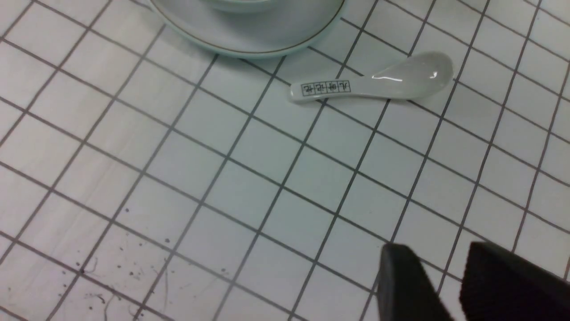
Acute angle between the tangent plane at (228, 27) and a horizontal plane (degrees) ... 8
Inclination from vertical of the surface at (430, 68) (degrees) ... 60
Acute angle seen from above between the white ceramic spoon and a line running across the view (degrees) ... 4
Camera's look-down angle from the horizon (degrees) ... 73
